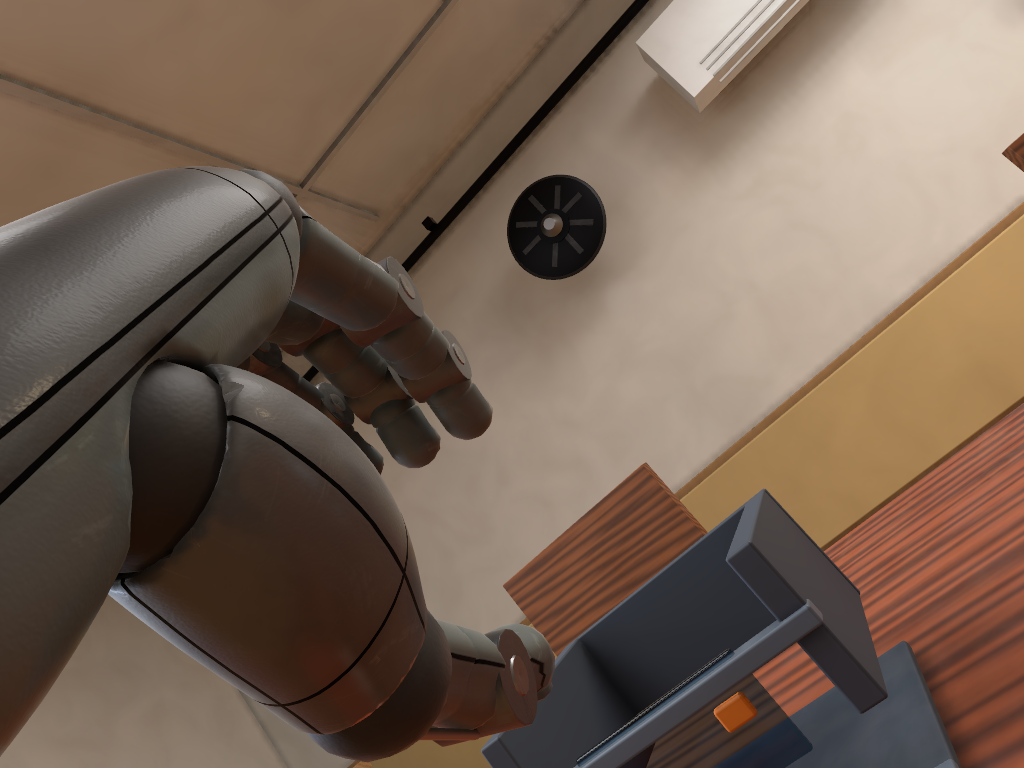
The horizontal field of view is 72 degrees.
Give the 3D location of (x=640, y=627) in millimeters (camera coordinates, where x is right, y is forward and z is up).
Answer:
(105, 575, -199)

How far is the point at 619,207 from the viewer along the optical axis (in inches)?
152.68

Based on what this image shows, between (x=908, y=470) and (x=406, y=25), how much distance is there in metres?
3.093

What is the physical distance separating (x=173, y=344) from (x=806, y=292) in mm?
3792

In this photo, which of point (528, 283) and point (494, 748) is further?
point (528, 283)

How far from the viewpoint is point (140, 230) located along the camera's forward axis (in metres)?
0.094

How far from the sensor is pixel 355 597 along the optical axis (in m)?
0.095

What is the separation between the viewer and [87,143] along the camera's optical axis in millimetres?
2608

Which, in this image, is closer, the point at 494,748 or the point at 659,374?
the point at 494,748

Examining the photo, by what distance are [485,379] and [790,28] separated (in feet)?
8.028

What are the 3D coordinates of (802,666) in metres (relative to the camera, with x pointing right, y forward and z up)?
(0.267, 0.646, -0.260)

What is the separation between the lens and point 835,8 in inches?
136.11

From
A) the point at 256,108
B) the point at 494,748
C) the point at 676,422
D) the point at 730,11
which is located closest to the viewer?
the point at 494,748

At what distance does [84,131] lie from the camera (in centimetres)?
256.3

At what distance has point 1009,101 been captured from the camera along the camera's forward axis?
319.7cm

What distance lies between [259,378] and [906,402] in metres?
3.686

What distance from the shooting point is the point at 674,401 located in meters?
3.786

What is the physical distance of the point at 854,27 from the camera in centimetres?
342.7

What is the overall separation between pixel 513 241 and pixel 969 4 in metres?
2.385

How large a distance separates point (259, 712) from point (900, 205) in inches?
198.25

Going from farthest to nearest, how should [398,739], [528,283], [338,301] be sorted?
[528,283] > [338,301] > [398,739]

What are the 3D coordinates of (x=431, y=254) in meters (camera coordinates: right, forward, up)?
(-0.495, 4.321, 0.797)
